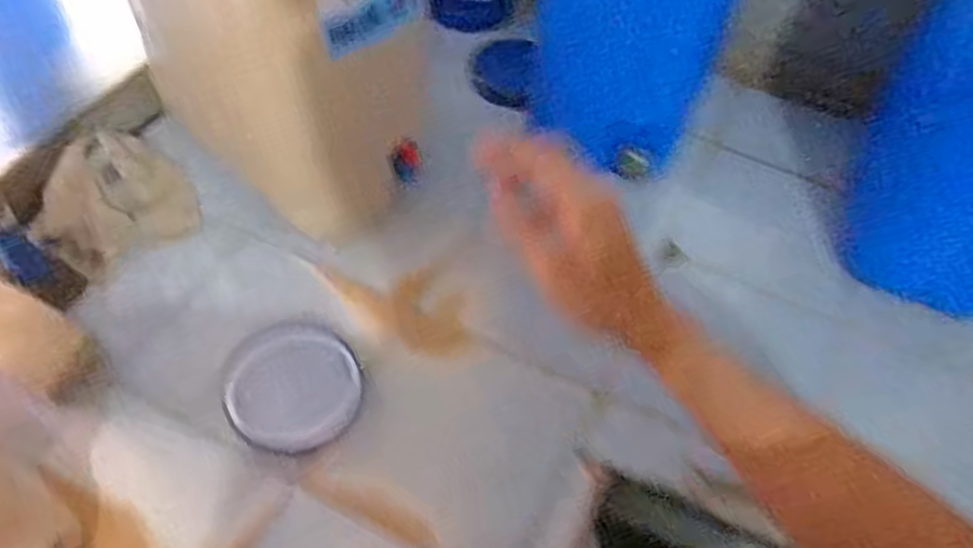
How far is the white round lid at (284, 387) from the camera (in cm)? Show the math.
Edges: (222, 387), (363, 387)
True size ≈ 12.6 cm
Size in pixels = 363 − 222 = 141 px
Focal length ≈ 720 px
Depth = focal length × true size ÷ size in pixels = 720 × 12.6 ÷ 141 = 64.3 cm
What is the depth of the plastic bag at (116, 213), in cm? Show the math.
Edges: (68, 144), (192, 233)
True size ≈ 15.6 cm
Size in pixels = √((192 − 68)² + (233 − 144)²) = 153 px
Depth = focal length × true size ÷ size in pixels = 720 × 15.6 ÷ 153 = 73.4 cm
